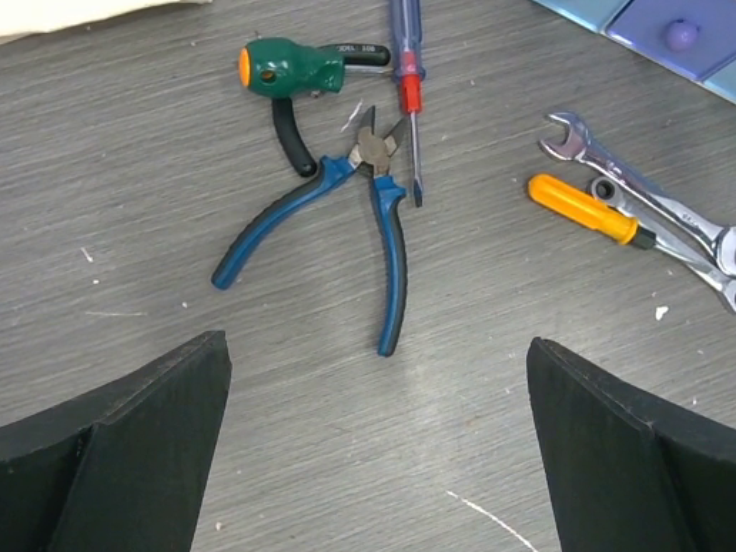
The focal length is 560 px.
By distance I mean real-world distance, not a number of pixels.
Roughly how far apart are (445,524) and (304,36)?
0.325 metres

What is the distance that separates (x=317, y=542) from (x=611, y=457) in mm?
291

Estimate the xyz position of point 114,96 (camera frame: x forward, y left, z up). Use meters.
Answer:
(0.357, 0.160, 0.113)

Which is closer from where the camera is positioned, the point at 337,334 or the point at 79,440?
the point at 79,440

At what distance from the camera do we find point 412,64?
352 mm

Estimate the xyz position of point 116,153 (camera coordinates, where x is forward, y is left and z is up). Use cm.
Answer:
(35.5, 15.8, 7.7)

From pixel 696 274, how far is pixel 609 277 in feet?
0.201

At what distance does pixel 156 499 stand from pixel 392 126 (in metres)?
0.303

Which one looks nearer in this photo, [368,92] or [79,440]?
[79,440]

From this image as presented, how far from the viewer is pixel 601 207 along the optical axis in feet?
1.155

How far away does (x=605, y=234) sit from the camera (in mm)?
366

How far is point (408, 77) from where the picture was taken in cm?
35.2

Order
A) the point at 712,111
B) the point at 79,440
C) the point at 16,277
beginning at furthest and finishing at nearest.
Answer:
1. the point at 712,111
2. the point at 16,277
3. the point at 79,440

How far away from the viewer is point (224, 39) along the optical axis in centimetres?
36.4

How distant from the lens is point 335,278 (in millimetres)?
355

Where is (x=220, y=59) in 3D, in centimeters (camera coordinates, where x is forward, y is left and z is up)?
(36.3, 9.5, 13.9)

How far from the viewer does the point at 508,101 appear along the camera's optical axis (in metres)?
0.371

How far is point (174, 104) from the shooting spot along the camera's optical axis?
35.9 cm

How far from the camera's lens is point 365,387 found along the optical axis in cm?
35.1

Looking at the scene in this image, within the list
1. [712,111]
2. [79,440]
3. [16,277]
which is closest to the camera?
[79,440]

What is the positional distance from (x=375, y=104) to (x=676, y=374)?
0.267m

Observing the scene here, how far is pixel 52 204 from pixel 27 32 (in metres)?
0.100
